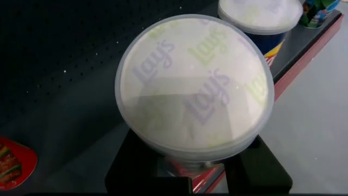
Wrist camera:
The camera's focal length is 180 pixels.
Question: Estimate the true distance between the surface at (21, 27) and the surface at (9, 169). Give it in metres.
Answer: 0.212 m

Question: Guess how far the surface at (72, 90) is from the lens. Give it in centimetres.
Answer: 38.0 cm

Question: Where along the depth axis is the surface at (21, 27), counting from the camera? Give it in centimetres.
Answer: 27.3 cm

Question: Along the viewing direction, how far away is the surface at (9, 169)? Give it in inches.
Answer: 9.7 in

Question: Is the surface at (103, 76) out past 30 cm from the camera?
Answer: Yes

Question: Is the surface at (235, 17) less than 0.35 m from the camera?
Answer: Yes

